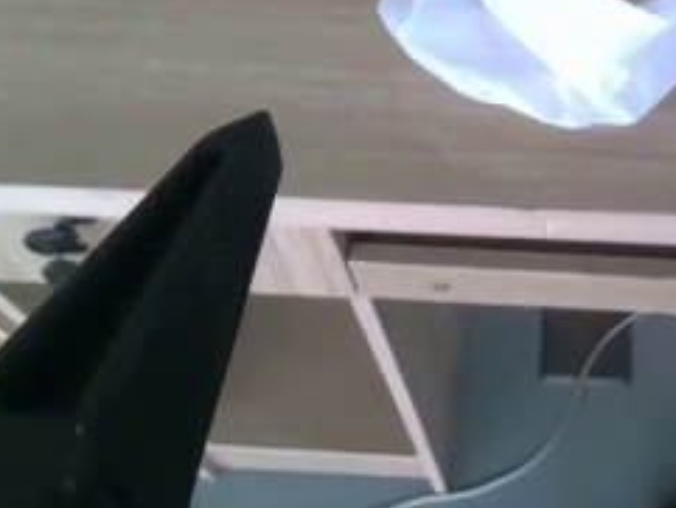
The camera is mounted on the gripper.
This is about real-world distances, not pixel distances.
The direct distance between the spot at pixel (371, 464) and the spot at pixel (458, 287) works out to 20.2 inches.
The camera depth at the spot at pixel (458, 287) is 22.4 inches.
The distance from the camera to the spot at pixel (102, 186) is 19.3 inches.
Relative to the camera, the spot at pixel (458, 251) sits at a depth of 21.4 inches.
